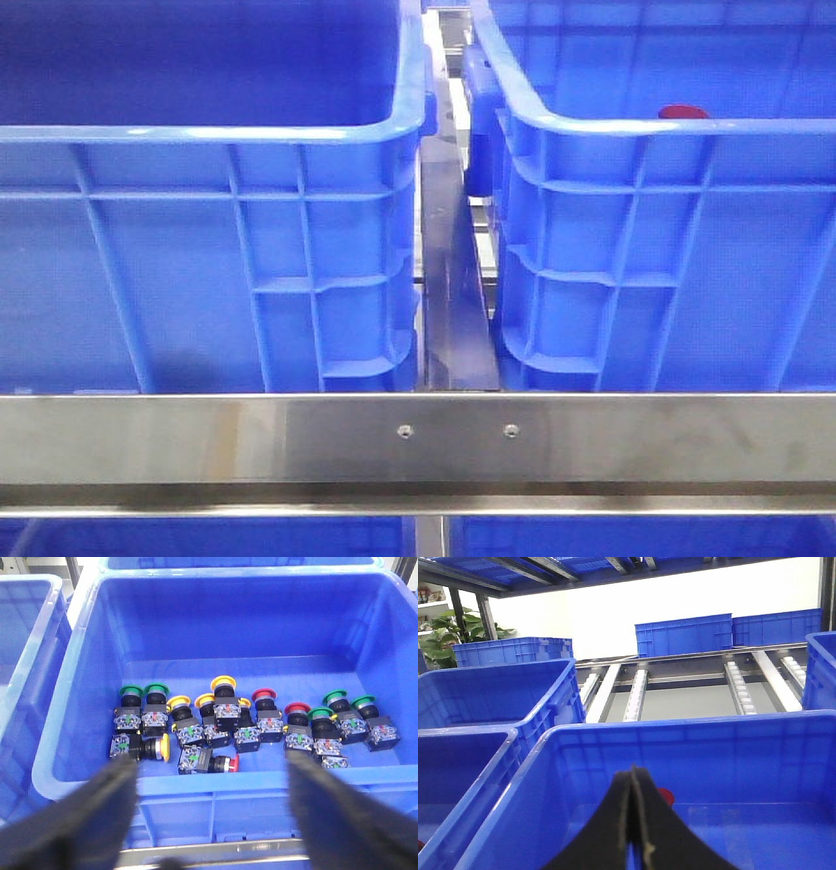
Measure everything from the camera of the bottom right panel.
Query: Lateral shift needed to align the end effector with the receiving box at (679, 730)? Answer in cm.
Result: Approximately 7.4 centimetres to the right.
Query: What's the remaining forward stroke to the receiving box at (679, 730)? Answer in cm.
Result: 33.0 centimetres from the fingertips.
